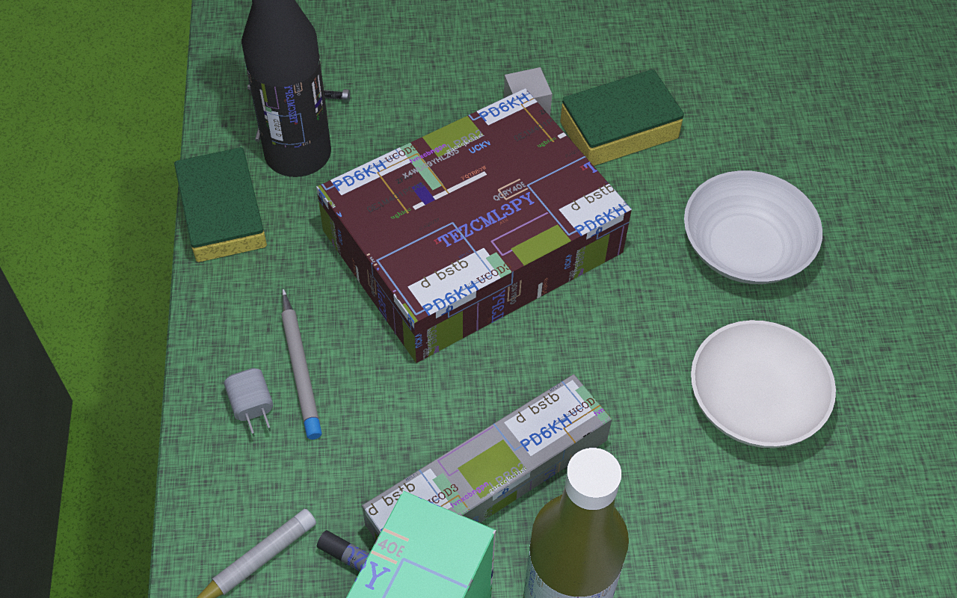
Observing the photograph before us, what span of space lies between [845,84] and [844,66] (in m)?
0.022

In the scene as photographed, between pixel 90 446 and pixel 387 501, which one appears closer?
pixel 387 501

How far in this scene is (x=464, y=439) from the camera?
0.954m

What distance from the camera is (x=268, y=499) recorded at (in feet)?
3.030

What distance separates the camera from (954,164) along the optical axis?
1.111 meters

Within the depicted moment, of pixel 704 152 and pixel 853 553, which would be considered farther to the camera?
pixel 704 152

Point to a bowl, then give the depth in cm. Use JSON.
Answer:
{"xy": [762, 383], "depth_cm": 98.0}

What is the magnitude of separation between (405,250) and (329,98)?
0.764ft

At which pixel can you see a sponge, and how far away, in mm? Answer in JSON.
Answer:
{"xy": [621, 117], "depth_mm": 1091}

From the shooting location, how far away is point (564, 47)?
1.182 m

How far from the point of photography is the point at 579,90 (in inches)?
45.36

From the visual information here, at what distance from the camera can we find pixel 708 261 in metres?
1.009

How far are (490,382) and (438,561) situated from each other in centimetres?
25.9

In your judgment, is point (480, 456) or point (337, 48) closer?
point (480, 456)

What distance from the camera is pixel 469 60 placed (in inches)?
46.09

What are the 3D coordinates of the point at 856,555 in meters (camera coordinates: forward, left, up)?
(0.907, -0.276, -0.188)

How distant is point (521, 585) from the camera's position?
35.05 inches

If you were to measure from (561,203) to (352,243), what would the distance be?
171 mm

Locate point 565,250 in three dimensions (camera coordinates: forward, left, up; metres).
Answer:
(0.988, -0.069, 0.039)
